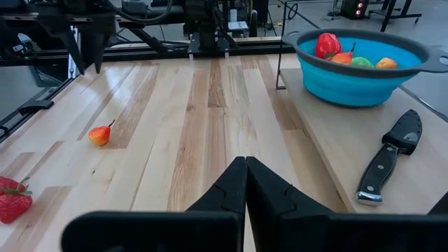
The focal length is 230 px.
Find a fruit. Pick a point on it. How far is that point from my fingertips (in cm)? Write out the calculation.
Where the fingertips would meet: pixel (246, 166), depth ≈ 10.9 cm
Fruit: pixel (100, 133), depth ≈ 37.6 cm
Forward = object depth - fingertip depth = 37.6 - 10.9 = 26.7 cm
Right of the fingertips ≈ -21.6 cm
Down from the fingertips ≈ -0.9 cm
Total distance = √(forward² + right² + down²) = √(26.7² + (-21.6)² + (-0.9)²) = 34.4 cm
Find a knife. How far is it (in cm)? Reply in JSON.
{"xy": [400, 139], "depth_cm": 27.9}
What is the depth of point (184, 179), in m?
0.321
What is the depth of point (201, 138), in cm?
39.2
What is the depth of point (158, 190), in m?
0.307
